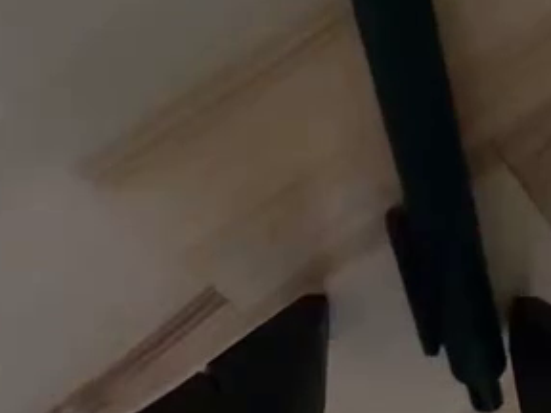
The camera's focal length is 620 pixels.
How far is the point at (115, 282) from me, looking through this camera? 4.1 in
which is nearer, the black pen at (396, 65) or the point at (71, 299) the black pen at (396, 65)
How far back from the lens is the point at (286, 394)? 2.9 in
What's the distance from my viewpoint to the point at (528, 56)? 3.2 in
